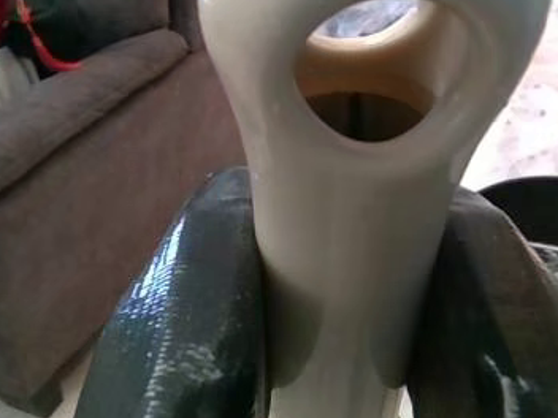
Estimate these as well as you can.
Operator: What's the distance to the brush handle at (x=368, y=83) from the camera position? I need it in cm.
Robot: Roughly 6.8 cm
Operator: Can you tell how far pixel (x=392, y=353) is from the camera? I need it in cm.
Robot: Roughly 8.1 cm
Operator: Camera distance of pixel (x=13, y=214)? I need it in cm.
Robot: Roughly 95.4 cm
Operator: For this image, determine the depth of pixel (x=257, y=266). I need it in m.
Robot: Roughly 0.072 m
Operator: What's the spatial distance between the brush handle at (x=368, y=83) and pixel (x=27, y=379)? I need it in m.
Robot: Roughly 1.122 m
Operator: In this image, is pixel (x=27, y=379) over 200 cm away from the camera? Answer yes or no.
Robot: No
